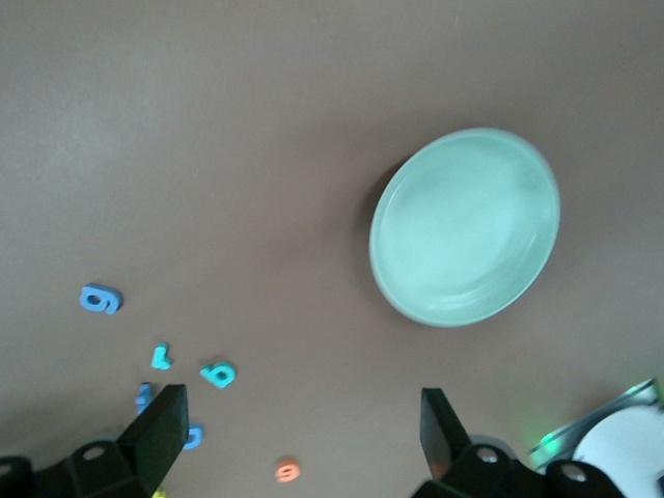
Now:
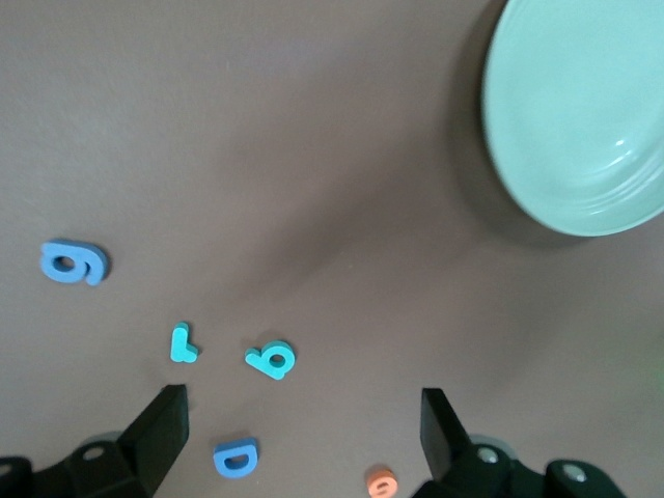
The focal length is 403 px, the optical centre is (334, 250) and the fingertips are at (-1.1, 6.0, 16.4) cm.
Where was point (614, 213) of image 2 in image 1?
[461, 311]
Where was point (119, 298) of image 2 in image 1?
[125, 324]
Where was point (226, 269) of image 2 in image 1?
[195, 312]
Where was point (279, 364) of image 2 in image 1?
[223, 378]
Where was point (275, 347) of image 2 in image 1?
[222, 366]
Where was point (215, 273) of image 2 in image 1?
[187, 314]
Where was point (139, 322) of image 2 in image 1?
[135, 339]
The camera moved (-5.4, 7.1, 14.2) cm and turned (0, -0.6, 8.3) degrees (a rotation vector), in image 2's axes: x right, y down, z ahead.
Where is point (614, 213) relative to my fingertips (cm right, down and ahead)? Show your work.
In image 1: (461, 311)
Lens distortion: small
Corrected for the turn = (461, 311) rotated by (0, 0.6, -8.3) degrees = (473, 292)
Shift in x = 473 − 614 = -141 px
Pixels from centre = 473 − 334 = 139 px
Depth = (focal length × move right − pixels from centre × move ahead) ÷ shift = (403 × (-5.4) − 139 × 14.2) ÷ (-141) = (-2176.2 − 1973.8) ÷ (-141) = -4150 ÷ (-141) = 29.4 cm
Right of the camera ≈ 20.7 cm
Down from the camera ≈ -2.8 cm
From the fingertips = (right, down, depth) − fingertips = (20.7, -2.8, 29.4) − (-1.1, 6.0, 16.4) = (21.8, -8.8, 13.0) cm
Between the fingers? no
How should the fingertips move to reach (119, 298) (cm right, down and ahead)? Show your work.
In image 1: (125, 324)
Lens distortion: small
Corrected for the turn = (125, 324) rotated by (0, 0.6, -8.3) degrees = (143, 353)
Shift in y = 353 − 298 = 55 px
Pixels from centre = 353 − 250 = 103 px
Depth = (focal length × move down − pixels from centre × move ahead) ÷ shift = (403 × 7.1 − 103 × 14.2) ÷ 55 = (2861.3 − 1462.6) ÷ 55 = 1398.7 ÷ 55 = 25.4 cm
Right of the camera = (x − centre x) × depth ÷ focal length = (119 − 334) × 25.4 ÷ 403 = -13.6 cm
Down from the camera = (y − centre y) × depth ÷ focal length = (298 − 250) × 25.4 ÷ 403 = 3.0 cm
From the fingertips = (right, down, depth) − fingertips = (-13.6, 3.0, 25.4) − (-1.1, 6.0, 16.4) = (-12.5, -3.0, 9.0) cm
Between the fingers? no
